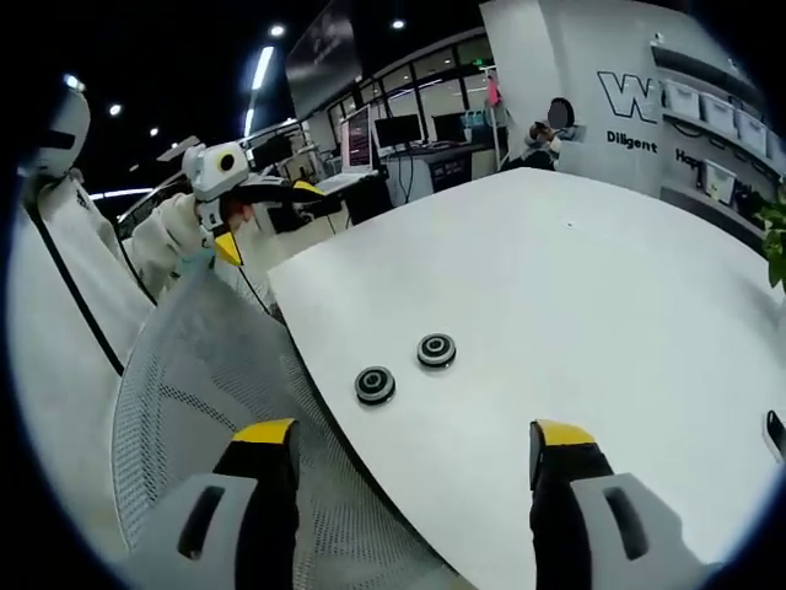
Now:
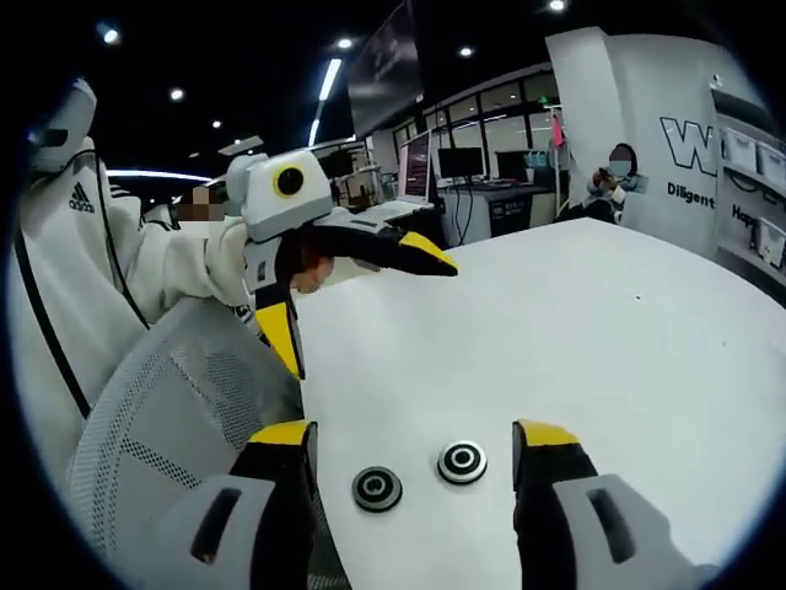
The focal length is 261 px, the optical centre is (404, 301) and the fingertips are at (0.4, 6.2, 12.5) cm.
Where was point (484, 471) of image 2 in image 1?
[454, 354]
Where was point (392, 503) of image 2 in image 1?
[387, 393]
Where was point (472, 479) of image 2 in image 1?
[445, 361]
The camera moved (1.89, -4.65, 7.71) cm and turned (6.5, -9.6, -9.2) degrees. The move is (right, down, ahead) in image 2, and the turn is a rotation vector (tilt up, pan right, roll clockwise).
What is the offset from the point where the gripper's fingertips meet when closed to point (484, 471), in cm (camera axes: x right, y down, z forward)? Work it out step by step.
Same point in image 1: (454, 354)
Lens distortion: too large to triangulate
Depth by eye ≈ 18.2 cm
Right of the camera ≈ 6.8 cm
Down from the camera ≈ 14.6 cm
From the fingertips = (right, down, depth) − fingertips = (6.8, 14.6, 18.2) − (0.4, 6.2, 12.5) = (6.4, 8.4, 5.7) cm
If I closed now, would that point be between the fingertips? no
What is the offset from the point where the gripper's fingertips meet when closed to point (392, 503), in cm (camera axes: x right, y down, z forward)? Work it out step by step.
Same point in image 1: (387, 393)
Lens distortion: too large to triangulate
Depth by eye ≈ 16.6 cm
Right of the camera ≈ -1.0 cm
Down from the camera ≈ 16.5 cm
From the fingertips = (right, down, depth) − fingertips = (-1.0, 16.5, 16.6) − (0.4, 6.2, 12.5) = (-1.4, 10.3, 4.1) cm
If I closed now, would that point be between the fingertips? no
